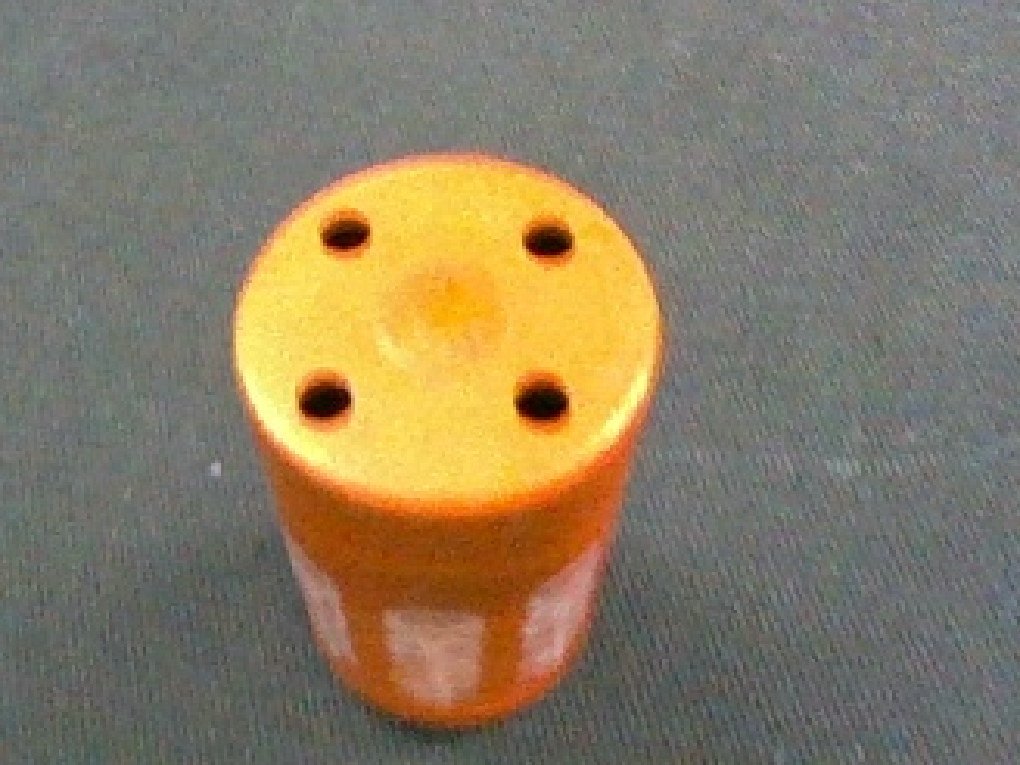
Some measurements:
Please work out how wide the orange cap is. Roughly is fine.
About 41mm

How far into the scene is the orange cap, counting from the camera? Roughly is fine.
About 120mm

